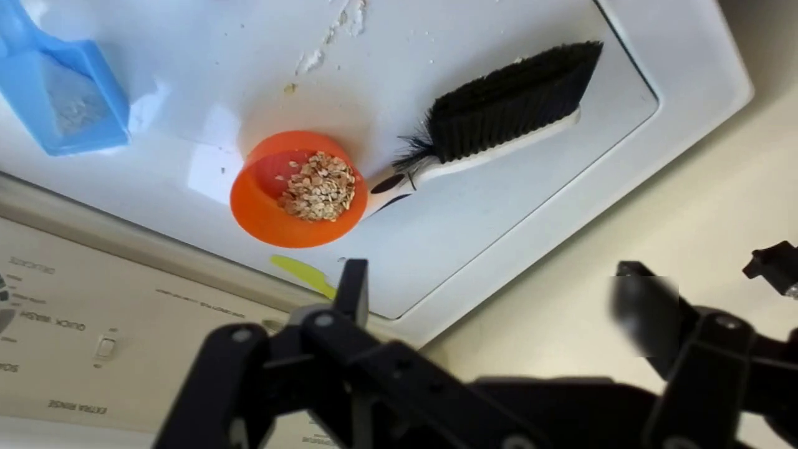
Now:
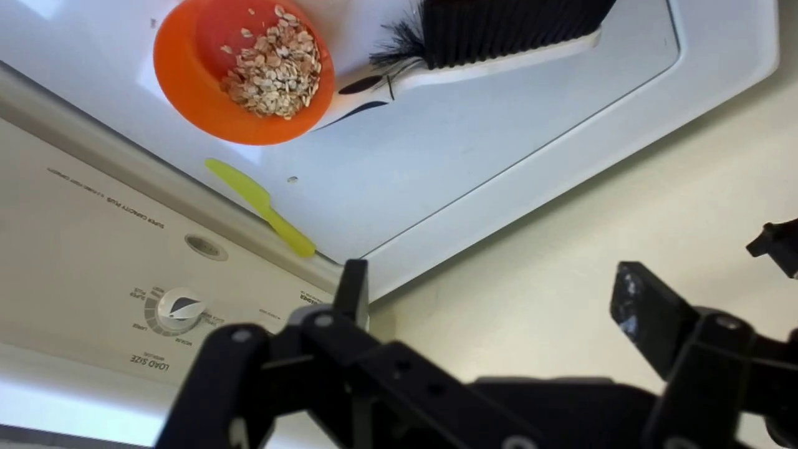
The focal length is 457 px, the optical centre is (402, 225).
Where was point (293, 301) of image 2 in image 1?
hidden
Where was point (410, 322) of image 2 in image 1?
[460, 358]
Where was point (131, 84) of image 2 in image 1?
[209, 214]
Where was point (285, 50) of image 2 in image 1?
[325, 171]
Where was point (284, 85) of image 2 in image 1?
[327, 197]
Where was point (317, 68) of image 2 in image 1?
[351, 180]
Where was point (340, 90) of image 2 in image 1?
[372, 190]
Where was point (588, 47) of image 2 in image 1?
[571, 124]
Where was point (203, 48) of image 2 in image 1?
[262, 180]
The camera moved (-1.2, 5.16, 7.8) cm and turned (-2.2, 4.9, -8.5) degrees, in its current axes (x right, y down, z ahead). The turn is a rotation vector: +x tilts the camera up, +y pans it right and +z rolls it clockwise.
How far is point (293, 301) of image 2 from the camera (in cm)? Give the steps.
Same point in image 1: hidden, so can't triangulate
Estimated depth ≈ 53.7 cm
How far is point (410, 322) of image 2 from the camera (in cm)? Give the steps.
Same point in image 1: (460, 358)
Lens distortion: small
Without the rotation = (460, 358) rotated by (2.2, -4.9, 8.5) degrees = (402, 343)
Parallax in y = 343 - 322 = 21 px
Pixels from centre = 343 - 225 = 118 px
Depth = (focal length × move down - pixels from centre × move ahead) / parallax = (457 × 5.16 - 118 × 7.8) / 21 = (2358.12 - 920.4) / 21 = 1437.72 / 21 = 68.5 cm
